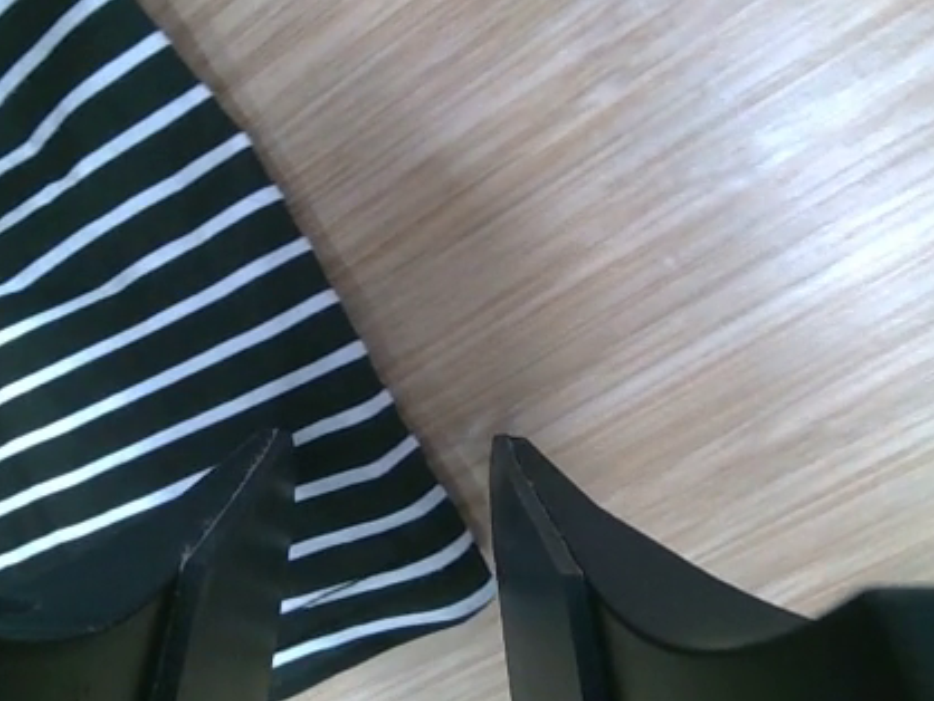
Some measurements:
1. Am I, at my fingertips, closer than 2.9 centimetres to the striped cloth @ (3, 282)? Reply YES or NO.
NO
